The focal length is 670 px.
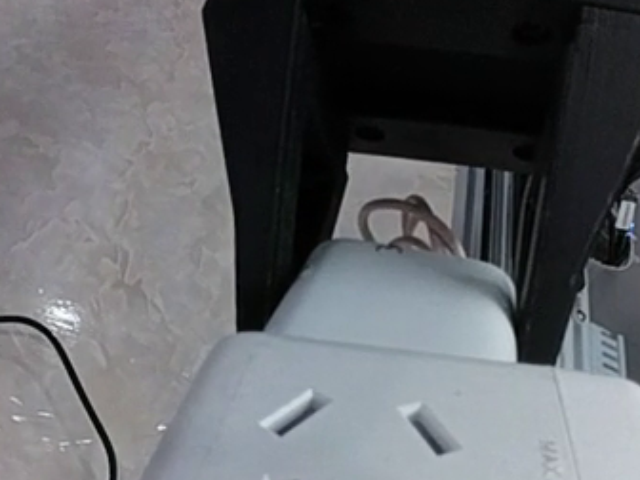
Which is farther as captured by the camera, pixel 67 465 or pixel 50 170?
pixel 50 170

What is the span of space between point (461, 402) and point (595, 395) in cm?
1.7

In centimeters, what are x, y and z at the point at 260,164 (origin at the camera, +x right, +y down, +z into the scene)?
(-1.2, -1.5, 13.0)

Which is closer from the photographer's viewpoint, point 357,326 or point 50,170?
point 357,326

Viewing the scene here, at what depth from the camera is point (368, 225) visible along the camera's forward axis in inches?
19.46

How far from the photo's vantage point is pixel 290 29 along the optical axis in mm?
127

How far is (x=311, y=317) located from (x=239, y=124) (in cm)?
5.0

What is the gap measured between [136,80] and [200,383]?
456 millimetres

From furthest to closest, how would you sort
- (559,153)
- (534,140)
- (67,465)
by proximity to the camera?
(67,465)
(534,140)
(559,153)

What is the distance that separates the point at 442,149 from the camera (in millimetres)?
160

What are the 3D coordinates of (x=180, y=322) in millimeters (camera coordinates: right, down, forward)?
(-82, 47, 386)

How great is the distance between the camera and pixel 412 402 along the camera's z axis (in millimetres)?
71

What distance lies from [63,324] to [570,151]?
1.018 feet

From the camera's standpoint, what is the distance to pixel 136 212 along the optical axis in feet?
1.376

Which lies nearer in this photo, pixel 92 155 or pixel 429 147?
pixel 429 147

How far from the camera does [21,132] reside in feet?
1.383

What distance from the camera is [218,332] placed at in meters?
0.391

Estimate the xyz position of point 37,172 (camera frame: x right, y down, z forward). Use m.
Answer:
(-0.181, -0.047, 0.407)

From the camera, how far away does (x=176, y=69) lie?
1.685 feet

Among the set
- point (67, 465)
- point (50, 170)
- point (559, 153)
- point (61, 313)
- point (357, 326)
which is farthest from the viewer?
point (50, 170)

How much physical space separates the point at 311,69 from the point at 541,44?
46 mm

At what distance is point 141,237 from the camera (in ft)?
1.347

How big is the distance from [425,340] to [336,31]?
72mm
